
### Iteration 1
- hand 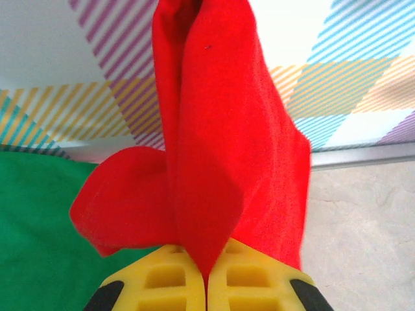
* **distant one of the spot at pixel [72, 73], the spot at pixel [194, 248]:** The spot at pixel [72, 73].
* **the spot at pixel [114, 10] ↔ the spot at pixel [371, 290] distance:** 37.6 cm.
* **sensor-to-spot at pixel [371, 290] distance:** 29.0 cm.

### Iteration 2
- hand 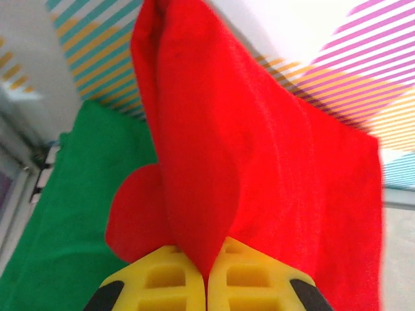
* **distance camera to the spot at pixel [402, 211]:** 34.0 cm.

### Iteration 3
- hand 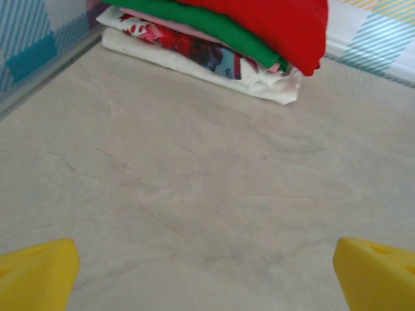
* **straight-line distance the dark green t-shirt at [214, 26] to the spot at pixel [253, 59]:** 6.1 cm.
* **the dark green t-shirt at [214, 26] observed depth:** 30.2 cm.
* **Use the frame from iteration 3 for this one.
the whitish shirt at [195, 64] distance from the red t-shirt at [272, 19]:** 10.6 cm.
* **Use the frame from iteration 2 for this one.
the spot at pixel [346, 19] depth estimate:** 14.8 cm.
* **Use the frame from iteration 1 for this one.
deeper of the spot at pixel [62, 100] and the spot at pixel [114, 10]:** The spot at pixel [62, 100].
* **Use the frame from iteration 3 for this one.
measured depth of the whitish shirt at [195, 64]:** 33.1 cm.
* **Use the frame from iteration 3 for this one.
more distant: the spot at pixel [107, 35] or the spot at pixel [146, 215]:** The spot at pixel [107, 35].
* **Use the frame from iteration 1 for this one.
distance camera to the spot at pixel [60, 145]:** 29.4 cm.
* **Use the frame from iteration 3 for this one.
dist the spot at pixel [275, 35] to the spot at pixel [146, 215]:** 24.8 cm.
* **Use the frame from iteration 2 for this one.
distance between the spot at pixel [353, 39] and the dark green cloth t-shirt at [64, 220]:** 23.8 cm.
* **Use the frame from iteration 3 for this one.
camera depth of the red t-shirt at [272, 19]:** 28.9 cm.
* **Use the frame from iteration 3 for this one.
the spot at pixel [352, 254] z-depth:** 8.3 cm.
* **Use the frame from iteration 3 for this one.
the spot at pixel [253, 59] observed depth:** 30.9 cm.
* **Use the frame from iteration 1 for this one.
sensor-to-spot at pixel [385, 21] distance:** 19.4 cm.
